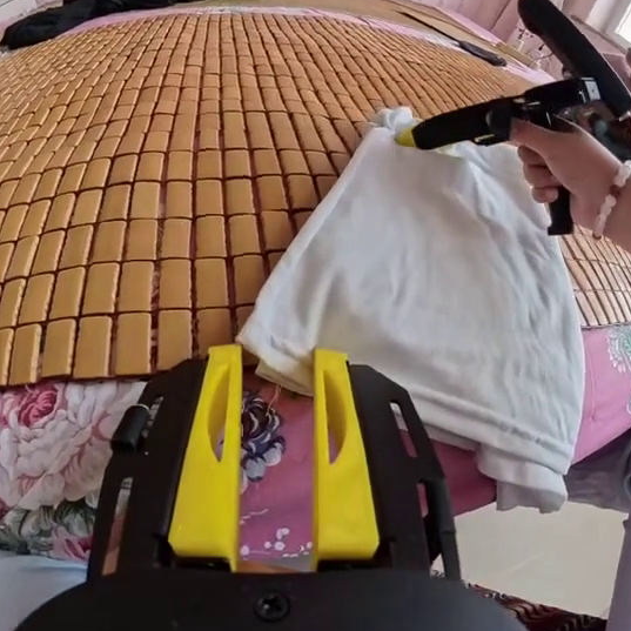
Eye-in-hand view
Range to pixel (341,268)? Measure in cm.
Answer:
22.1
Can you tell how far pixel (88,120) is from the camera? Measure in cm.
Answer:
30.2
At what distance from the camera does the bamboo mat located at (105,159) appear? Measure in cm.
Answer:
25.9
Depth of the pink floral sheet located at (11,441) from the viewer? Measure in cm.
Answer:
13.9
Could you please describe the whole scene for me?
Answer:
A white piece of clothing or cloth lies near the edge of a bed-like surface covered with a mat of brown rectangular tiles, with pink floral fabric underneath. A black and yellow gripper is in the foreground, and on the right a hand wearing a beaded bracelet holds another black and yellow gripping tool against the white fabric. Something dark and soft-looking lies in the far top-left corner.
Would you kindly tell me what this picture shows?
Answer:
It shows black and yellow grippers being used around a white piece of fabric on a brown tiled mat over floral bedding.
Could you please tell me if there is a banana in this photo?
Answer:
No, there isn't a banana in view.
